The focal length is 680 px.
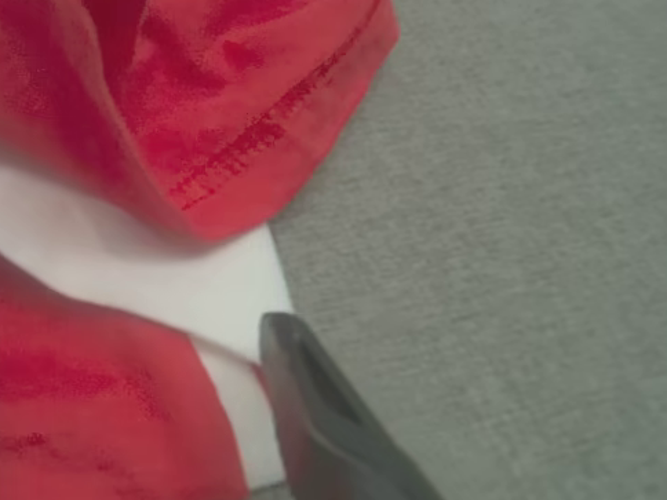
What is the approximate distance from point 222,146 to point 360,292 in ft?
0.128

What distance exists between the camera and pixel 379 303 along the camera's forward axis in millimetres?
138

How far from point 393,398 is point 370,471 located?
0.051 meters

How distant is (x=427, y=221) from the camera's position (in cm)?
15.5

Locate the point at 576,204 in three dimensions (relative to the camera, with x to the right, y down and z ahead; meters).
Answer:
(0.052, -0.010, 0.173)

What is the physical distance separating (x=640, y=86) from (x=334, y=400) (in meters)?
0.158

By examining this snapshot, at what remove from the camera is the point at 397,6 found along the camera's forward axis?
0.207 m

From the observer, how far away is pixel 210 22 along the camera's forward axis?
0.448 feet

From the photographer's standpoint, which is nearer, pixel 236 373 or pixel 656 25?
pixel 236 373

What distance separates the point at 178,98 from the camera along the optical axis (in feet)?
0.433

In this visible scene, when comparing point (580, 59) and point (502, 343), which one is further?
point (580, 59)

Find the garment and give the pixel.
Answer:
(138,10)

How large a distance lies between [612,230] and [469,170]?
33 millimetres

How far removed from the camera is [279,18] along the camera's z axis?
0.147 m

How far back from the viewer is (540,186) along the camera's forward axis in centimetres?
17.3

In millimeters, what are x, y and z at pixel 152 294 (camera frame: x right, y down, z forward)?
(-32, 8, 119)

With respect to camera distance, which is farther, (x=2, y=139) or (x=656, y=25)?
(x=656, y=25)

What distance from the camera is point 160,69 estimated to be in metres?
0.131
